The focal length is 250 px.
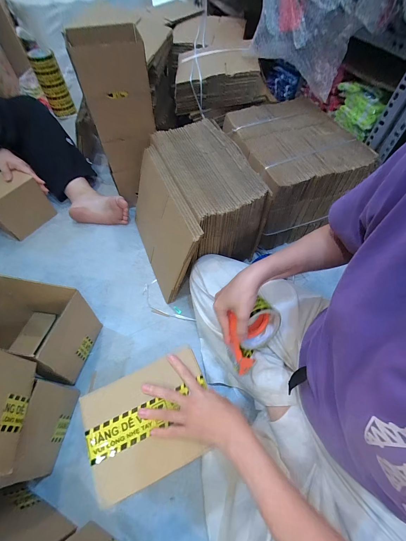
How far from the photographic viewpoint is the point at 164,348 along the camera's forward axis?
62.5 centimetres

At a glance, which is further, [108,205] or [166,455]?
[108,205]

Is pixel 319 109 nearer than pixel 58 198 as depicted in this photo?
Yes

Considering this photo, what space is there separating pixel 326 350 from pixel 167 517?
16.93 inches

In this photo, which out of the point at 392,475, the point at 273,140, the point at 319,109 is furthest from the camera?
the point at 319,109

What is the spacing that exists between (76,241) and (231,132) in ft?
1.884

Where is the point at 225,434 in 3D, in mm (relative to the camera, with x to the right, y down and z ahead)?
(31, 229, 346)

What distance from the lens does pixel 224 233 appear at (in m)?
0.580

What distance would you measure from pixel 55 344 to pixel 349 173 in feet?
2.536

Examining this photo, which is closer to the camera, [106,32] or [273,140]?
[106,32]

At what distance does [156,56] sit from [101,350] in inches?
31.60

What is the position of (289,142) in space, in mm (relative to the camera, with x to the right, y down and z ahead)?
(227, -335, 652)

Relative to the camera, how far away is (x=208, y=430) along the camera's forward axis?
0.356 metres

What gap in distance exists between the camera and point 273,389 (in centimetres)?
47.9

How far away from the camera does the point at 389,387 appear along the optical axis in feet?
0.746

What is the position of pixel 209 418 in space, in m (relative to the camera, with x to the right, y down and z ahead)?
(0.009, 0.216, 0.362)

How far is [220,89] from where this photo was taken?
0.745 m

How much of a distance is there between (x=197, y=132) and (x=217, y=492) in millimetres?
816

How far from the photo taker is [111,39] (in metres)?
0.515

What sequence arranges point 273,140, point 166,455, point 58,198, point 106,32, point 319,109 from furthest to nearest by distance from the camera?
1. point 58,198
2. point 319,109
3. point 273,140
4. point 106,32
5. point 166,455

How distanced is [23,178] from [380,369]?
92.3 centimetres

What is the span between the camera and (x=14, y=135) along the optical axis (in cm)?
79.5

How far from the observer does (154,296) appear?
2.292 feet
